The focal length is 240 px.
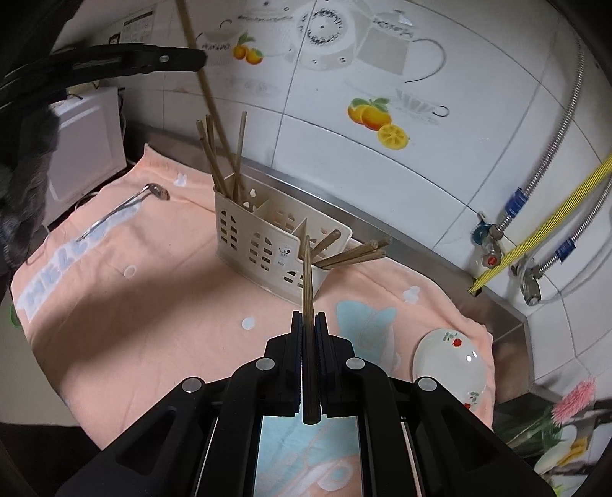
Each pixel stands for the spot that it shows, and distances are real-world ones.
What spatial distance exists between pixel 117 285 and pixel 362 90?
0.490 m

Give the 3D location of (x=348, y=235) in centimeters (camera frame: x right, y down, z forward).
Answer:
(5.8, -3.2, 31.0)

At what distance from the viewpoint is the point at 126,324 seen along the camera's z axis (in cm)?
27.5

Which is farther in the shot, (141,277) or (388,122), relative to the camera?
(141,277)

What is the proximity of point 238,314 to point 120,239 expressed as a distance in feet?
0.923

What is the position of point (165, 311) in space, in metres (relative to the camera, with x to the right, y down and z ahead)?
(-0.215, 0.079, 0.310)

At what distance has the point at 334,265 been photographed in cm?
27.1

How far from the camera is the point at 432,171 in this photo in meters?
0.295

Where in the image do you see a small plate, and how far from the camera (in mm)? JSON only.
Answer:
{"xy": [449, 363], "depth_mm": 360}

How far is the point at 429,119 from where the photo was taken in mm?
247

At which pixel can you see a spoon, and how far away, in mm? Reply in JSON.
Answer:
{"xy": [157, 190], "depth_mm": 423}

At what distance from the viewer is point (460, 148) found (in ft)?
0.825

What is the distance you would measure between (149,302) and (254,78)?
40.4 cm

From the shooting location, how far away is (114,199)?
38.4cm

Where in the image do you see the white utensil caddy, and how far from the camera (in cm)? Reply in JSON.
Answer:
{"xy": [268, 244], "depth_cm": 30.7}

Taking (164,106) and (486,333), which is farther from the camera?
(164,106)

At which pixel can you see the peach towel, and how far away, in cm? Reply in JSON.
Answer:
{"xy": [153, 306], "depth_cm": 30.8}

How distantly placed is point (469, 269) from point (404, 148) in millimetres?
255

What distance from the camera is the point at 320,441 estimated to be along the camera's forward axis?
0.249 m

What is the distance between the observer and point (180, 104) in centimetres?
37.8

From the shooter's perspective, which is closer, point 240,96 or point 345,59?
point 345,59
